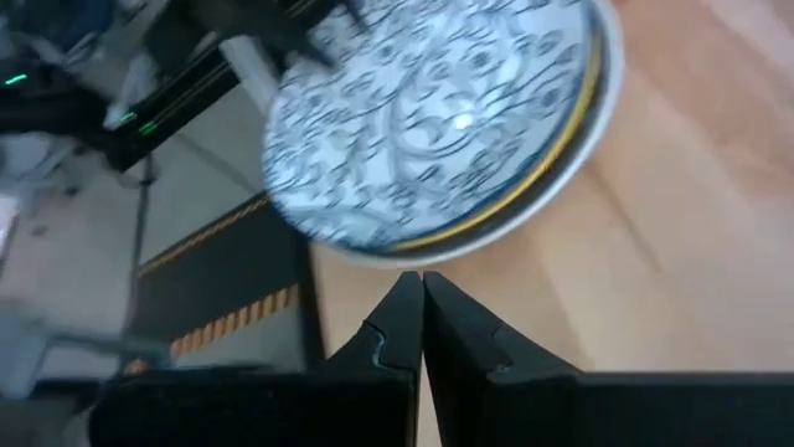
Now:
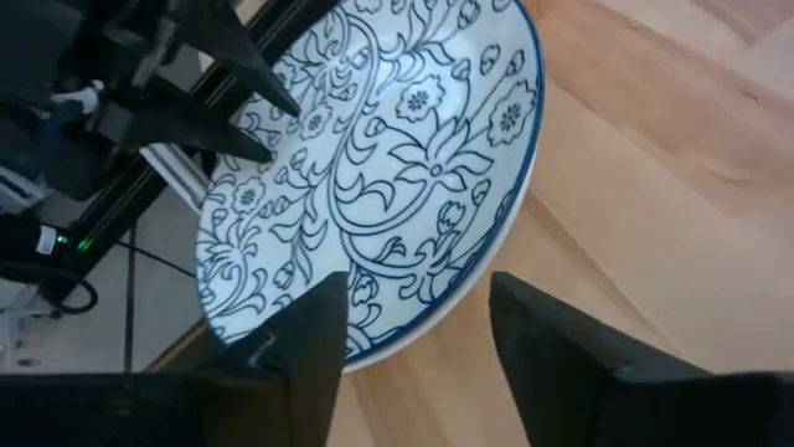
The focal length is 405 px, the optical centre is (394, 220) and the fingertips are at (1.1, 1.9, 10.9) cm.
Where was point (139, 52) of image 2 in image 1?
out of view
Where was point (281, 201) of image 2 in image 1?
[344, 112]
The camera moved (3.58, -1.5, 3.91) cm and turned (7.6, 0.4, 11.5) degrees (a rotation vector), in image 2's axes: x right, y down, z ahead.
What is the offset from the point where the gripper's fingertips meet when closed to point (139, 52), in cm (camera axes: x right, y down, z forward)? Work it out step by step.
Same point in image 1: out of view, so can't triangulate
Depth ≈ 19.6 cm
Right of the camera ≈ -12.5 cm
Down from the camera ≈ -8.2 cm
From the fingertips = (right, down, depth) − fingertips = (-12.5, -8.2, 19.6) − (1.1, 1.9, 10.9) = (-13.6, -10.1, 8.7) cm
Between the fingers? no
